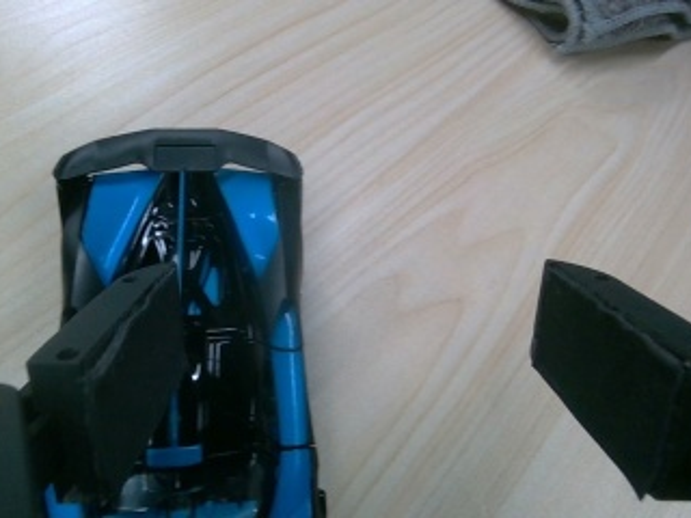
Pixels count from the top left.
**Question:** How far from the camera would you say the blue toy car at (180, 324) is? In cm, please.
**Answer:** roughly 9.3 centimetres

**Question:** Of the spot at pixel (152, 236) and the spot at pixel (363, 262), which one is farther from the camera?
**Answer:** the spot at pixel (363, 262)

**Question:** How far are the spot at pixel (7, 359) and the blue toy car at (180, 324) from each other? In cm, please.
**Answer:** roughly 7.8 centimetres

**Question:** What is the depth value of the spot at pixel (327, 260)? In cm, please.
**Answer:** roughly 16.6 centimetres

